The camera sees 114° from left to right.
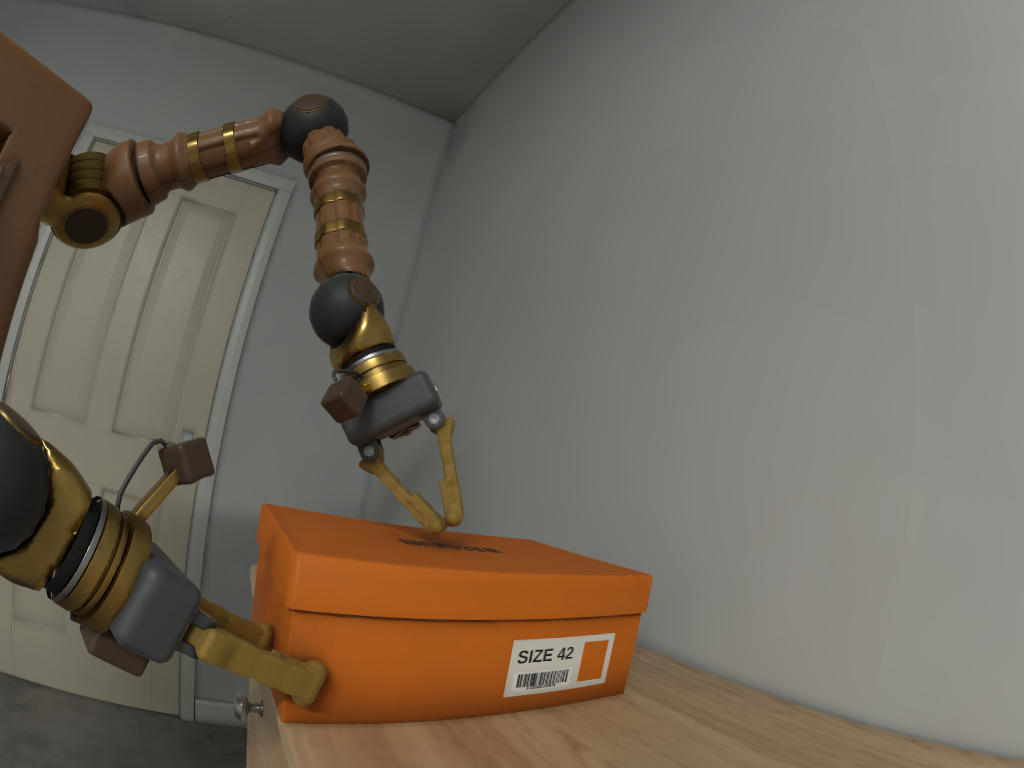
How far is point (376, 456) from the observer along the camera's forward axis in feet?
1.417

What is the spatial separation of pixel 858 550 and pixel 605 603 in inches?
9.97

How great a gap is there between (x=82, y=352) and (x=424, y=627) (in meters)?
1.718

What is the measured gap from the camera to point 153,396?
1436 mm

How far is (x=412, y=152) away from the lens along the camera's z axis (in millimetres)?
1979

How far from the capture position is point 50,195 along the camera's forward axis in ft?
1.201

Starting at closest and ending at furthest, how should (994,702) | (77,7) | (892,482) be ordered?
(994,702)
(892,482)
(77,7)

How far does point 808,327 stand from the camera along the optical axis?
50.7 cm

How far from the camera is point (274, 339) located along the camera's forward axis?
166.5 cm

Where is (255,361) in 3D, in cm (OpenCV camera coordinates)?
(-88.5, -7.8, 162.6)

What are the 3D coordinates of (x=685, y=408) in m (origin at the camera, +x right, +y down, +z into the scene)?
(0.226, 0.032, 0.645)

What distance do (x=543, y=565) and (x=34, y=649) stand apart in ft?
6.502

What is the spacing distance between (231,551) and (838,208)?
1864mm

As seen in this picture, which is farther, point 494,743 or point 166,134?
point 166,134

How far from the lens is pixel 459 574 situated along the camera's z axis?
0.334m

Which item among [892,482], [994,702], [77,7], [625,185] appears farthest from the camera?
[77,7]

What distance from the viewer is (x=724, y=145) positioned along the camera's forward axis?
2.208 feet

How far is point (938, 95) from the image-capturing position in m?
0.373

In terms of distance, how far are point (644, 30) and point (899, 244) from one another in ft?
2.708

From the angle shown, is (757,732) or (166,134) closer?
(757,732)

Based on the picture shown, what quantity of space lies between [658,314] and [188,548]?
5.361ft

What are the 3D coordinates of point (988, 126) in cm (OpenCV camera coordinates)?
(49.4, -26.7, 32.1)
